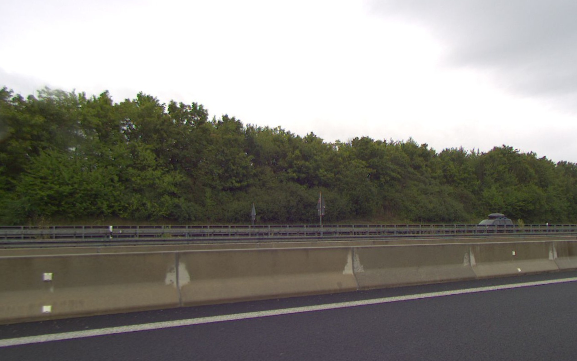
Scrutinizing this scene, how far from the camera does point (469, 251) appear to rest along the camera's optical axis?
34.7ft

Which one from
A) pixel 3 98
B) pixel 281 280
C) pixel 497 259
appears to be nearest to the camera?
pixel 281 280

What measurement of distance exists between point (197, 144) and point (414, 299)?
4519cm

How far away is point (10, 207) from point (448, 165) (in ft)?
200

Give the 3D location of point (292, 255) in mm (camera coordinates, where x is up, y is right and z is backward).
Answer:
(-1317, 75, -8044)

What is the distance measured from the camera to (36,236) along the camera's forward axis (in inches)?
760

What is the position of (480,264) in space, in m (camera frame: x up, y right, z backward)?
(-1.93, 4.62, -10.63)

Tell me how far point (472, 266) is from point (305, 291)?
15.7 ft

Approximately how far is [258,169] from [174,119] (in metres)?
11.1

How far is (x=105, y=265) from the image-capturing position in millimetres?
6476

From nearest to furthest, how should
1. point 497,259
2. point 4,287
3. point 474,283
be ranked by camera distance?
1. point 4,287
2. point 474,283
3. point 497,259

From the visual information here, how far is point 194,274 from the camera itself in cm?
707

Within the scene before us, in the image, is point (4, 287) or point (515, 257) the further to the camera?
point (515, 257)

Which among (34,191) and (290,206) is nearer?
(34,191)

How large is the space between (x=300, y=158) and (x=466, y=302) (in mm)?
46792

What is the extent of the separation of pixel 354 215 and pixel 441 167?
25.3 metres

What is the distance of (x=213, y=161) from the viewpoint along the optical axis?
5106 cm

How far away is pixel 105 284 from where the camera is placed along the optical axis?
642 cm

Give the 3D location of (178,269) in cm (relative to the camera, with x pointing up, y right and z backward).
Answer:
(-134, -172, -693)

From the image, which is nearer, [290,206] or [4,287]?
[4,287]

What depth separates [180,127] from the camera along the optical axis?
48750mm

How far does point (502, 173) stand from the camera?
72700mm

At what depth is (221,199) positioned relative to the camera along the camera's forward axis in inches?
1873
